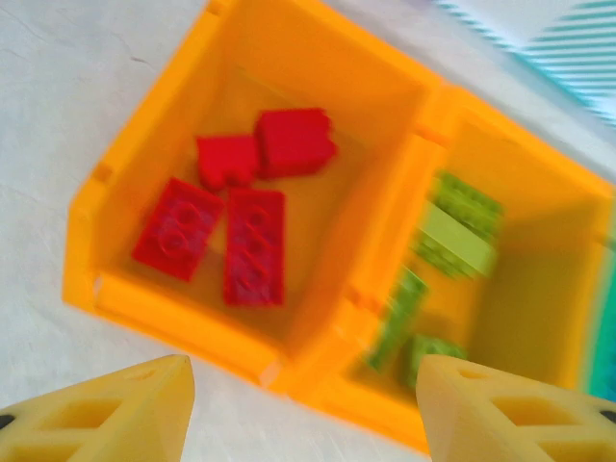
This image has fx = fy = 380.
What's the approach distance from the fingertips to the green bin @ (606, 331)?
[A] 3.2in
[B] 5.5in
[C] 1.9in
A
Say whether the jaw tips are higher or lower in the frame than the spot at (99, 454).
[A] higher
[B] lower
A
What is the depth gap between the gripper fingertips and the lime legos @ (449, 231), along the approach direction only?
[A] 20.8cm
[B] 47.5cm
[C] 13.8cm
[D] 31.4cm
C
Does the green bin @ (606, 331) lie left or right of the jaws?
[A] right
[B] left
A
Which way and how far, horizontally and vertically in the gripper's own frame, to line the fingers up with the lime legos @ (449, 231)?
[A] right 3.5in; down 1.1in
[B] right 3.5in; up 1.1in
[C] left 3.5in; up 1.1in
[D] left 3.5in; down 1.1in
A
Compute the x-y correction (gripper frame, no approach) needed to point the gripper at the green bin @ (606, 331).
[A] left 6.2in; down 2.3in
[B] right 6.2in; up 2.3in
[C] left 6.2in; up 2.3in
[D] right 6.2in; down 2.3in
D
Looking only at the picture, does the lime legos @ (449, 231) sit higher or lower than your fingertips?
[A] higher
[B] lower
A
